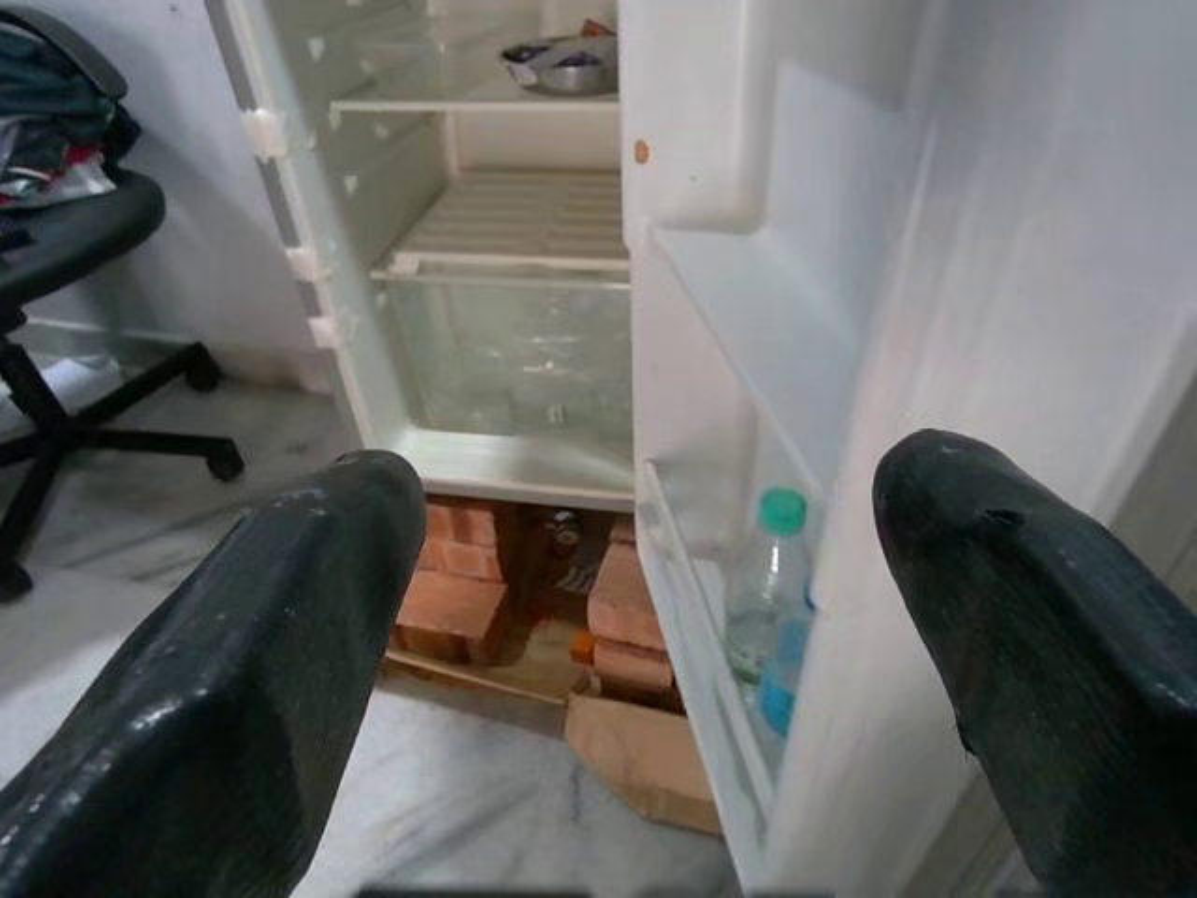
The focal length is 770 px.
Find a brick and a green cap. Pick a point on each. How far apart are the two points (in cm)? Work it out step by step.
Brick: pixel (451, 616), depth ≈ 97.1 cm
Green cap: pixel (778, 524), depth ≈ 46.8 cm
Gap in the image plane ≈ 34.2 cm
Depth gap = 97.1 - 46.8 = 50.3 cm
Distance = √(gap in the image plane² + depth gap²) = √(34.2² + 50.3²) = 60.8 cm
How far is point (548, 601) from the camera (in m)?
1.058
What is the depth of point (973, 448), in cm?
9.3
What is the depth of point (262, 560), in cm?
6.7
